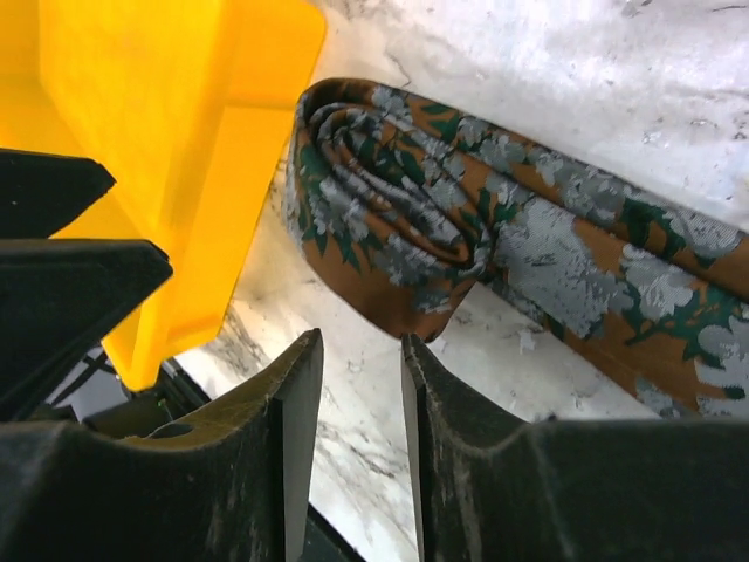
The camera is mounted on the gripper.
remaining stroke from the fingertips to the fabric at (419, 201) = 0.04 metres
